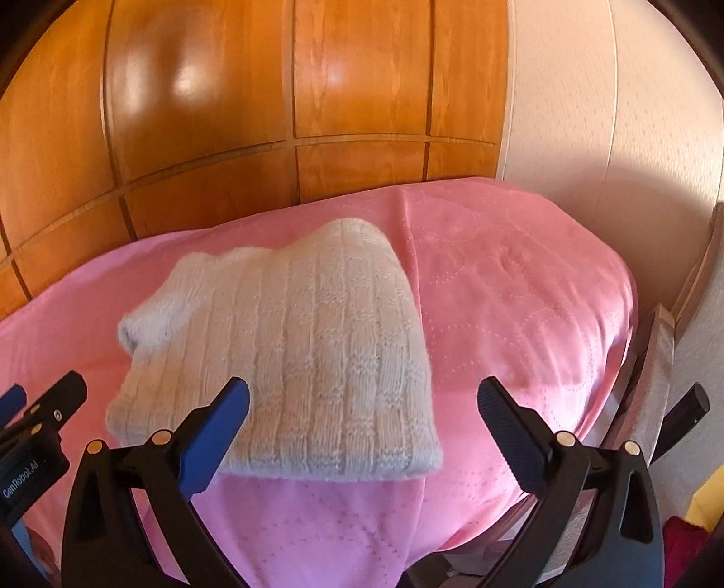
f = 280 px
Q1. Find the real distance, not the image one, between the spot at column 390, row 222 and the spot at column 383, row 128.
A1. 283 millimetres.

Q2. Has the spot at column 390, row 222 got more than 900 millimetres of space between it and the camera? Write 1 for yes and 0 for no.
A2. 0

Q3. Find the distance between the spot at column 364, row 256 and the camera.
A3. 250 millimetres.

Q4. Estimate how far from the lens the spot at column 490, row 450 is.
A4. 172 millimetres.

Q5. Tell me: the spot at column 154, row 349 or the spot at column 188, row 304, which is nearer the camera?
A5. The spot at column 154, row 349.

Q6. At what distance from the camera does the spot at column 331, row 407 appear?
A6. 146 millimetres.

